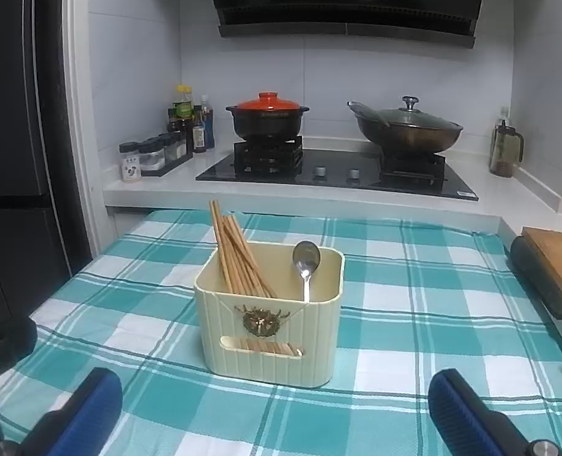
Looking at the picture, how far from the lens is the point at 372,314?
54.8cm

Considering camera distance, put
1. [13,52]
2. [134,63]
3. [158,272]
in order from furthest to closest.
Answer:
1. [134,63]
2. [13,52]
3. [158,272]

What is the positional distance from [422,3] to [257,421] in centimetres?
121.5

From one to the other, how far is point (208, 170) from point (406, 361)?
0.791 meters

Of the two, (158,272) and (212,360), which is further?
(158,272)

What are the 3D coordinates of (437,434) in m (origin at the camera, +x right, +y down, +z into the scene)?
(0.170, 0.219, 0.337)

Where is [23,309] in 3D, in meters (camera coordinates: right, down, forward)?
(-0.980, 0.289, 1.169)

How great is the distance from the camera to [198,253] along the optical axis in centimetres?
73.4

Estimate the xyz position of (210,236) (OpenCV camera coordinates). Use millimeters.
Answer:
(-150, 18, 801)

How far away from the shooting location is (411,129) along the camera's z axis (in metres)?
0.921

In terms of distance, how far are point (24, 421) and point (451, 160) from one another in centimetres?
142.3

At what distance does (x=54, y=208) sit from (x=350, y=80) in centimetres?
106.6

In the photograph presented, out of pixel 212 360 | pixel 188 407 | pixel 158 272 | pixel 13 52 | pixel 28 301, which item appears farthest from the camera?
pixel 28 301

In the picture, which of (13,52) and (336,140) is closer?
(13,52)

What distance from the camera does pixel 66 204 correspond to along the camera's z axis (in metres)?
0.923

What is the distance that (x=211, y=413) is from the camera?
37.5cm

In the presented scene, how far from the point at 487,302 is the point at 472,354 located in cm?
14.6

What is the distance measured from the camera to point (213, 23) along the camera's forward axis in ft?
4.177

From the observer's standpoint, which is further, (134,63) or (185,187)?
(134,63)

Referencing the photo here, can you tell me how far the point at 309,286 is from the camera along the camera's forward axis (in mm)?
494

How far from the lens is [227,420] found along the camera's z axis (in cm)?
36.7

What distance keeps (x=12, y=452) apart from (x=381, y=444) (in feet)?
1.196

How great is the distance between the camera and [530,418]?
0.334 m
